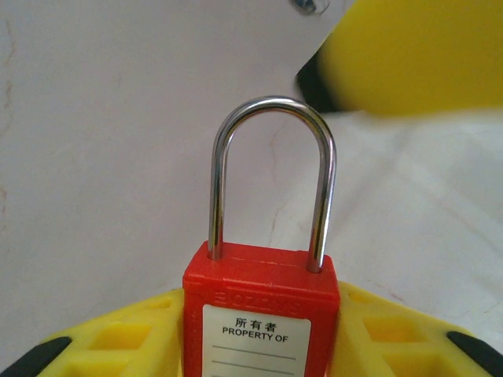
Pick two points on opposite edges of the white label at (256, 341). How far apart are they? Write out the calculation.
Physical span: about 2.6 cm
Endpoints: (203, 340), (308, 342)
Apparent span = sqrt((308 - 203)^2 + (342 - 340)^2) = 105 px
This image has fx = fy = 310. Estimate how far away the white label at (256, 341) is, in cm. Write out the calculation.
Depth = focal length * physical span / apparent span = 310 * 2.6 / 105 = 7.7 cm
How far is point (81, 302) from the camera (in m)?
0.16
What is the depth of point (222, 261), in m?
0.08
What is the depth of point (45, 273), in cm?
15.8
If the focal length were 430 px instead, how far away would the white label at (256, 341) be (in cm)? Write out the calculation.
Depth = focal length * physical span / apparent span = 430 * 2.6 / 105 = 10.6 cm
